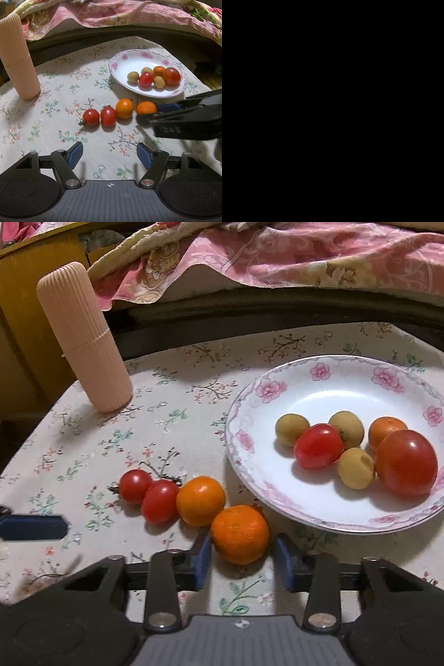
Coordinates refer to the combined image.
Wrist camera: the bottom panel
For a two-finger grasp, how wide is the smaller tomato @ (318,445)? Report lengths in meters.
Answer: 0.035
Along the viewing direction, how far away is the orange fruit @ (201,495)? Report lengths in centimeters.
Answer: 17.8
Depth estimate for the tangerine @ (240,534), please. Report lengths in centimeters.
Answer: 15.4
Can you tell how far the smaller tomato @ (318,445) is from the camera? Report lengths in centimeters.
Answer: 17.9
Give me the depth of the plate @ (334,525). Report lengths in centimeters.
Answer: 13.7
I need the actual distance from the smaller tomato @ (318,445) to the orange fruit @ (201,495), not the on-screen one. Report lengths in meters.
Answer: 0.086
